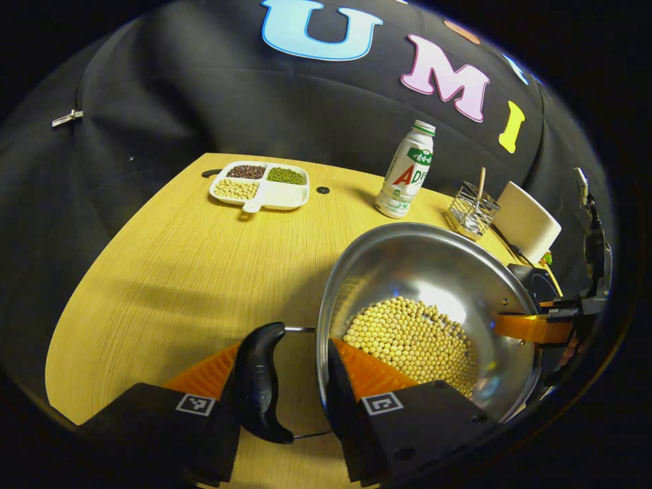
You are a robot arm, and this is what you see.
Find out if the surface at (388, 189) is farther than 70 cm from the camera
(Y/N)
N
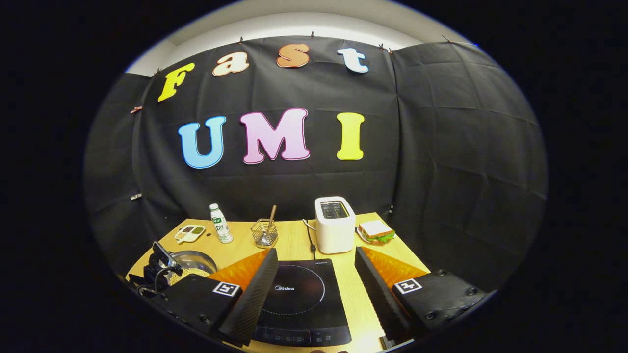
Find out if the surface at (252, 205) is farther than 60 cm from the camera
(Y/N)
Y
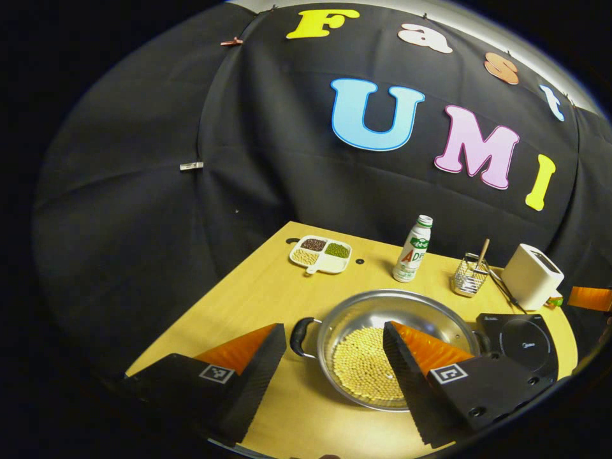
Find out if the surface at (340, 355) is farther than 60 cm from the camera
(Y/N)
N
